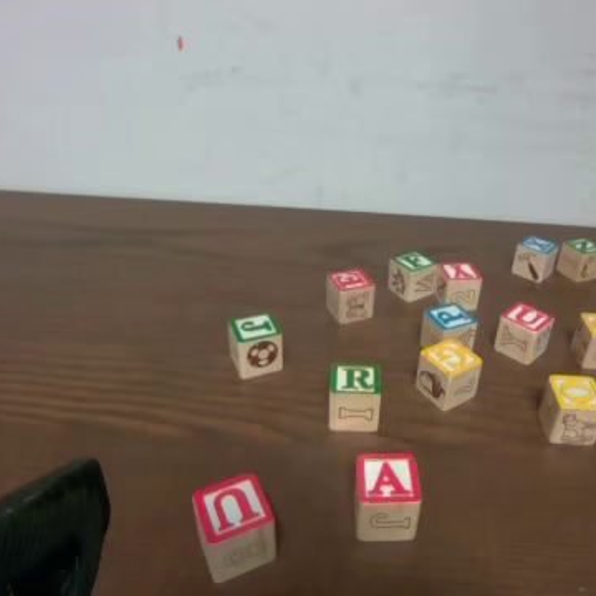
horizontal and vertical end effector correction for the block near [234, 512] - Left by 60 mm, down by 121 mm
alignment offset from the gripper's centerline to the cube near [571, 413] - Right by 120 mm, down by 127 mm
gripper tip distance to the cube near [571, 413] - 254 mm
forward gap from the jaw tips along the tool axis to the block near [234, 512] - 104 mm
